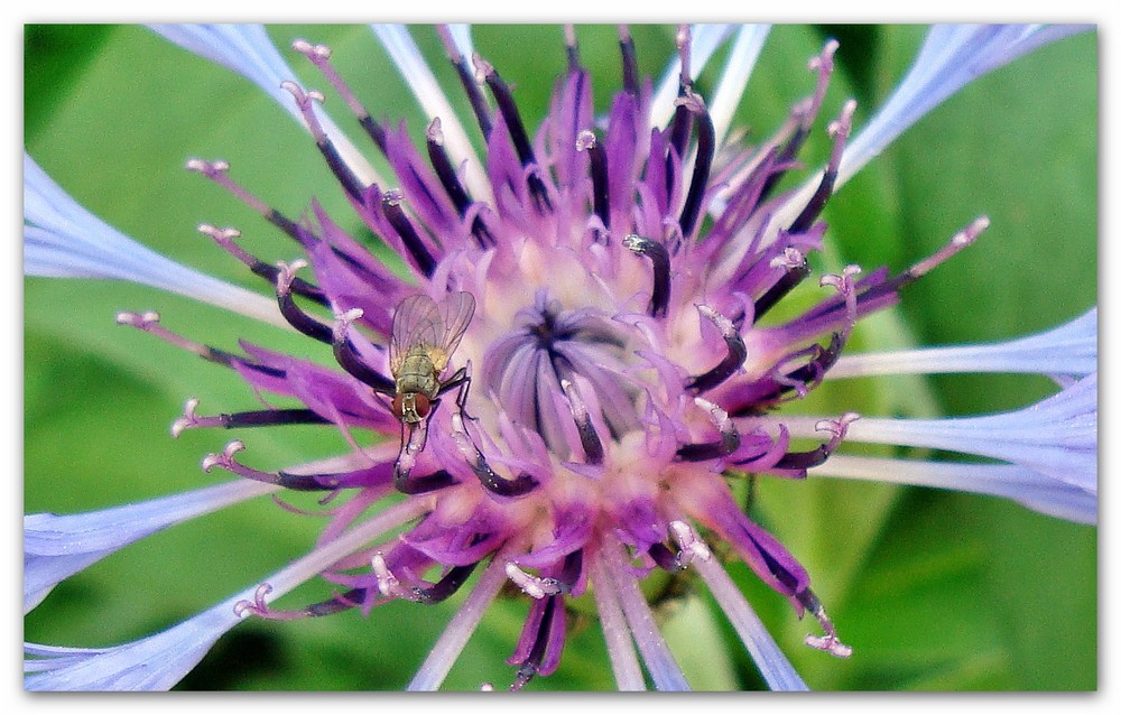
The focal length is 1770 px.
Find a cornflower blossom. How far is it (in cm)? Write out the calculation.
Position in the image: (557, 355)
Edge pixels: (31, 520), (1091, 316)
Apparent span = sqrt((1091 - 31)^2 + (520 - 316)^2) = 1079 px
True span ≈ 4.0 cm
Distance = focal length * true span / apparent span = 1770 * 4.0 / 1079 = 6.6 cm
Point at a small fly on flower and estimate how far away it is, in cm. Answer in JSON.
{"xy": [426, 351], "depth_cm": 6.4}
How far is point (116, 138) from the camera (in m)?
0.078
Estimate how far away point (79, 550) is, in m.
0.067
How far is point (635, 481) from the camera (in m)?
0.064
